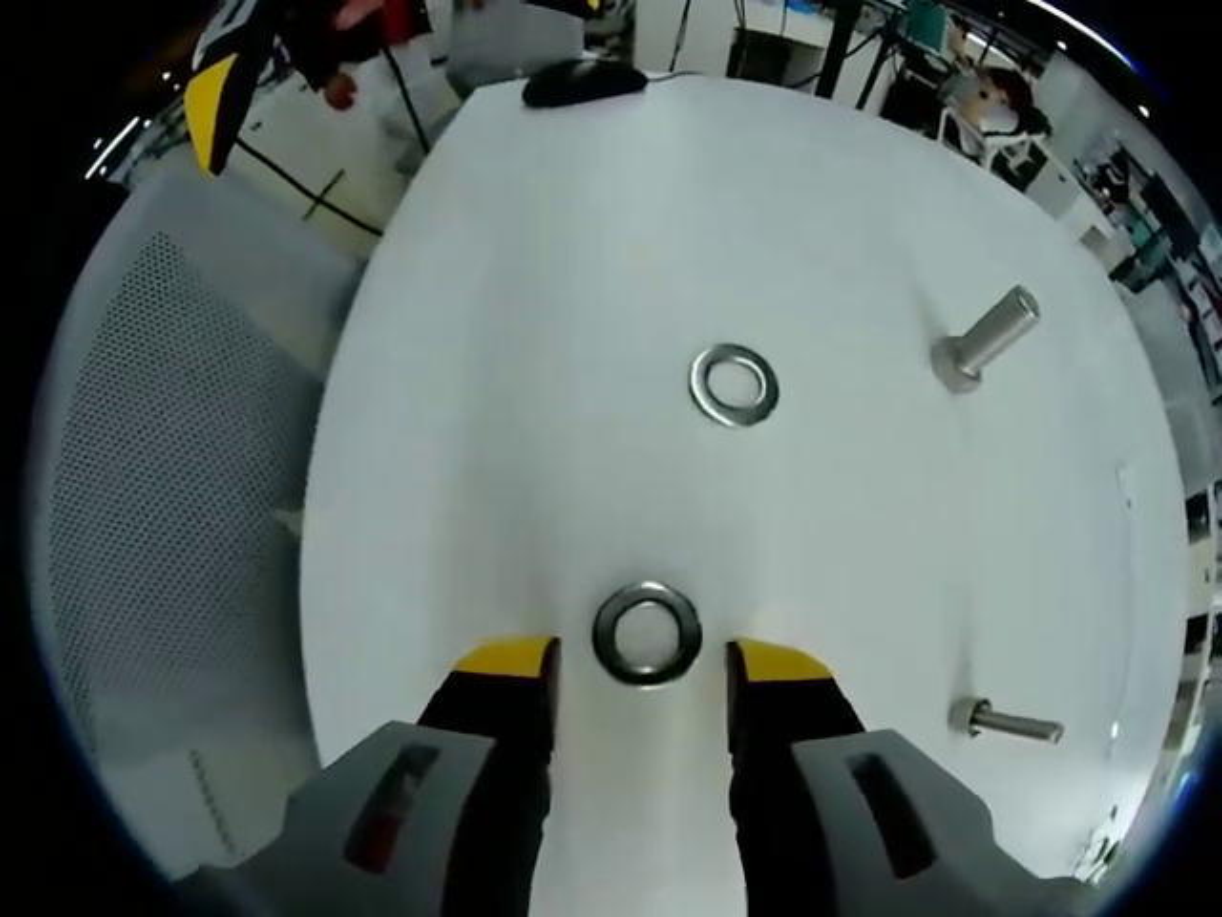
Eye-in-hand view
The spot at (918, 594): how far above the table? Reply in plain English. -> It's 0.0 inches up.
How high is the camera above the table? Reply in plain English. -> It's 5.2 inches up.
